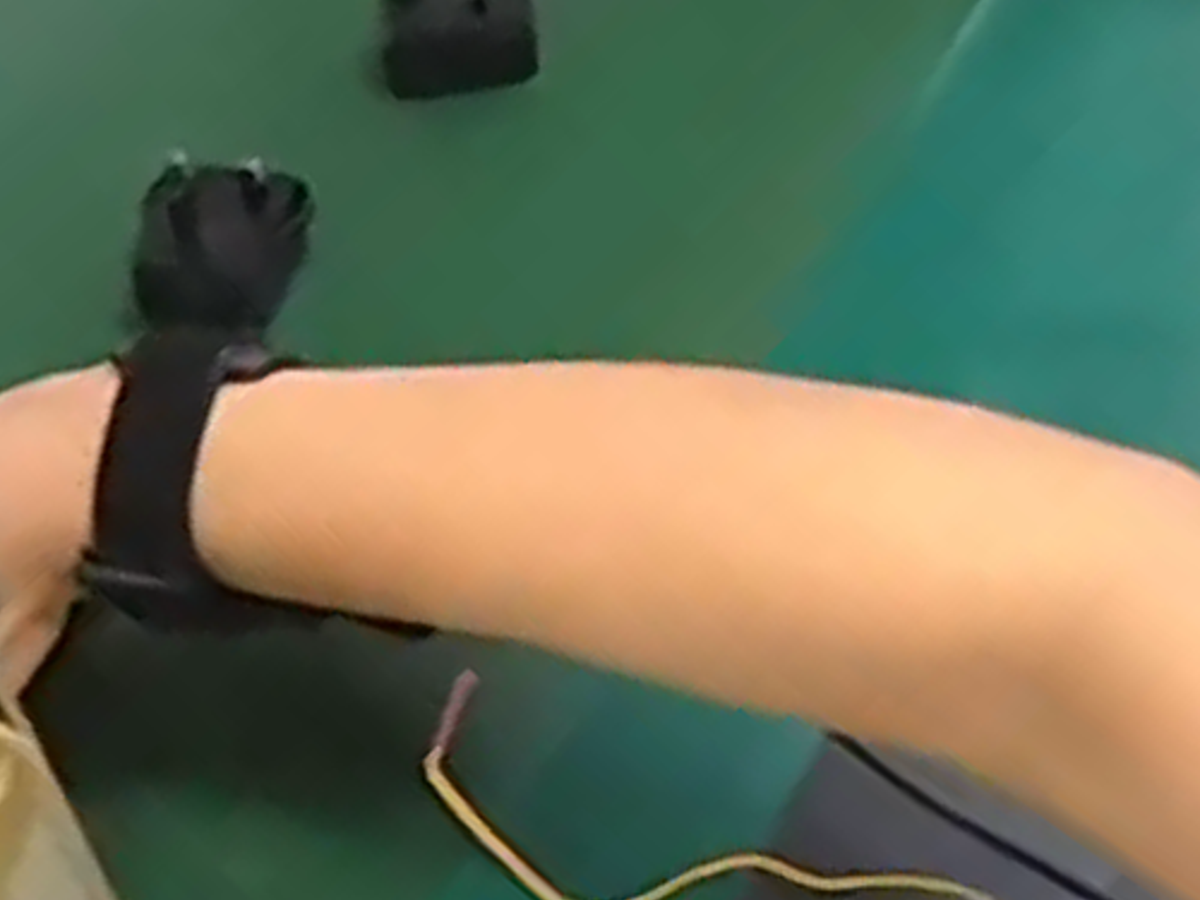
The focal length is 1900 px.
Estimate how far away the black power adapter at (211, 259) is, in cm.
54.4
